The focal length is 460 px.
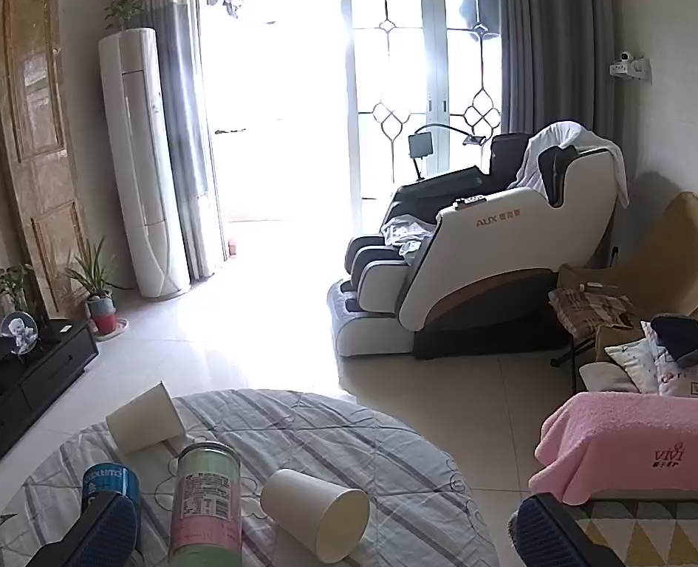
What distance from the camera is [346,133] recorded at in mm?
2866

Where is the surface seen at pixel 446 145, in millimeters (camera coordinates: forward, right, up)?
(2386, 530, 770)

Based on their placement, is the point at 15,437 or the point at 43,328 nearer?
the point at 15,437

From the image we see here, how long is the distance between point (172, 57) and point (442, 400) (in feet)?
8.238

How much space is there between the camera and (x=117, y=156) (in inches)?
96.26

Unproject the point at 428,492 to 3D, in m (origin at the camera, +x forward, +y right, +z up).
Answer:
(0.438, 0.086, -0.217)

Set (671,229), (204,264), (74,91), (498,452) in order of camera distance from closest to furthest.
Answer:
(498,452)
(671,229)
(74,91)
(204,264)

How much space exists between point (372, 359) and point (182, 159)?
5.878 feet

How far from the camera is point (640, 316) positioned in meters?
1.571

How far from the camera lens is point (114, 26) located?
224.1 centimetres

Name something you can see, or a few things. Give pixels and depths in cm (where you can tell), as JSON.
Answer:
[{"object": "pink-green canister", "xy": [206, 512], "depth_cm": 34.6}, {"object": "dark can", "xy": [110, 486]}, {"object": "pink towel", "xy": [663, 446], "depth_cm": 70.6}]

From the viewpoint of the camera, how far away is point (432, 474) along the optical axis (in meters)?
0.462

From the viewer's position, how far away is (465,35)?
8.280 feet

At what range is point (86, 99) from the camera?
2.297 metres

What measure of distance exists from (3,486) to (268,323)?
5.003 feet

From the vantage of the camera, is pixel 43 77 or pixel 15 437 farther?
pixel 43 77

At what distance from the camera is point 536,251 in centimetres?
180.2

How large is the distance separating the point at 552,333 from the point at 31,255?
2.588 meters
